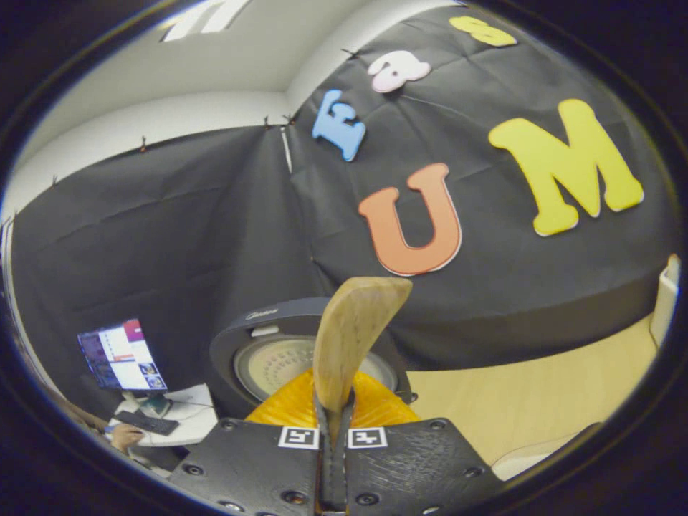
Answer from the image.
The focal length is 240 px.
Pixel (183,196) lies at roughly 84.4 centimeters from the camera.
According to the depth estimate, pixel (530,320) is 44.1 centimeters from the camera.
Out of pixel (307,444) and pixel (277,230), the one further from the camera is pixel (277,230).
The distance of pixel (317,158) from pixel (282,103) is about 55.8 centimeters.
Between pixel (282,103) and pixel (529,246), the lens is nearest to pixel (529,246).
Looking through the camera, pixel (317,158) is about 93.3 centimeters away.
